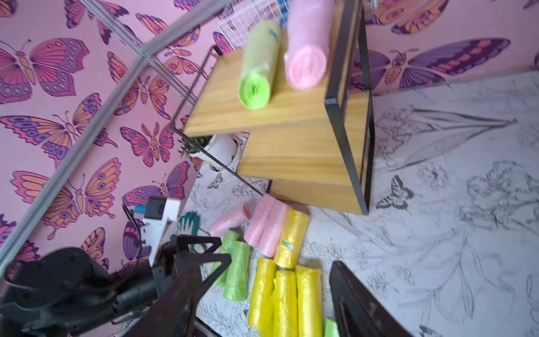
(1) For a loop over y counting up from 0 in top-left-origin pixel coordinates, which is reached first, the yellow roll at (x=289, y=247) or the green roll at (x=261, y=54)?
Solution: the green roll
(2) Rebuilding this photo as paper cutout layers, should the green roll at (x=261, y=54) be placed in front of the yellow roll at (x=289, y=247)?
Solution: yes
